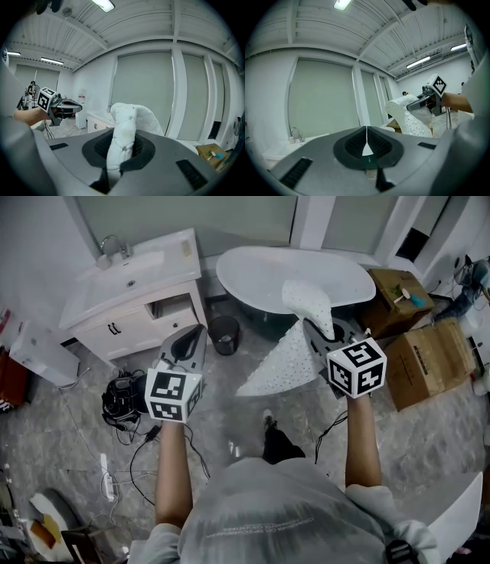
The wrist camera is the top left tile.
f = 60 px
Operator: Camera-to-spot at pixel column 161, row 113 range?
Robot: about 1.09 m
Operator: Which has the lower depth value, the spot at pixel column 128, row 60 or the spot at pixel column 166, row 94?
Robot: the spot at pixel column 166, row 94
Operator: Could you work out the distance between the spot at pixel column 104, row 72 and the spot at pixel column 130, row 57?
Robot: about 0.90 m
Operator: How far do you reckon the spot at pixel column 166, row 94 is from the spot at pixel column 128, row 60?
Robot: about 1.31 m
